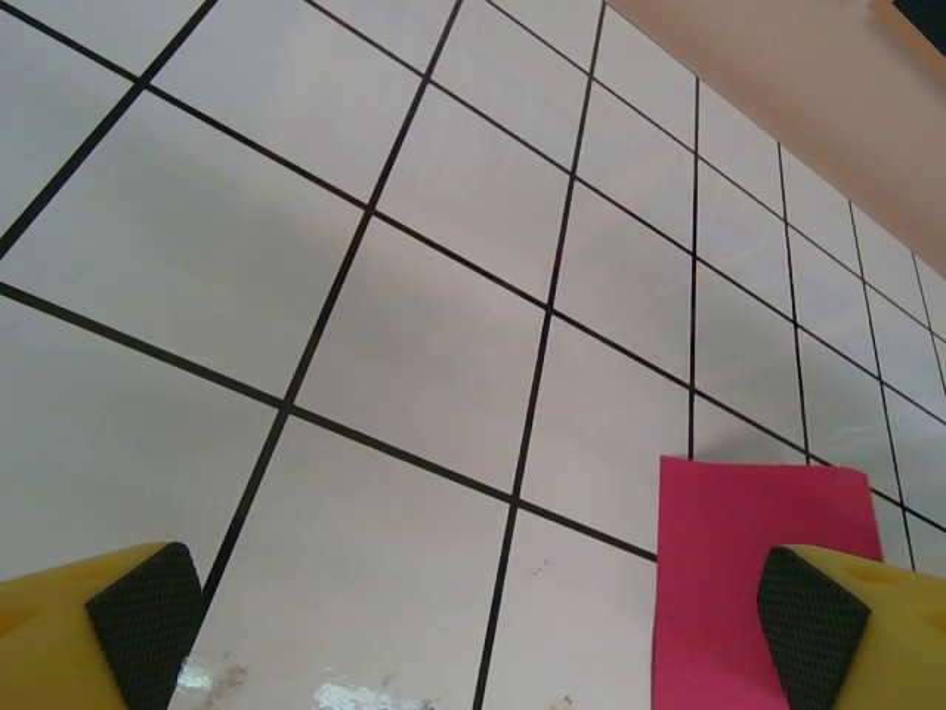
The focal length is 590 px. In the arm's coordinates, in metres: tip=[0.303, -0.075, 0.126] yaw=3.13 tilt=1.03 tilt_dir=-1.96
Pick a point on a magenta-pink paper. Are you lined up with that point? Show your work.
Magenta-pink paper: at (725, 511)
Going straight down, the gripper lands at: (286, 608)
Offset right in the image ~ 0.197 m
Offset up in the image ~ 0.047 m
Image right, in the arm's axes = (cos(yaw), sin(yaw)) = (cos(3.13), sin(3.13)) = (-1.000, 0.012)
Image up, in the arm's axes = (-sin(yaw), cos(yaw)) = (-0.012, -1.000)
Move = offset right * image right + offset up * image up = 0.197 * (-1.000, 0.012) + 0.047 * (-0.012, -1.000) = (-0.198, -0.045) m
Target = tip + move = (0.303, -0.075) + (-0.198, -0.045) = (0.105, -0.120) m
Distance to move = sqrt((-0.198)**2 + (-0.045)**2) = 0.203 m
Lined up (within 0.02 m)? 0.203 >= 0.02, so no
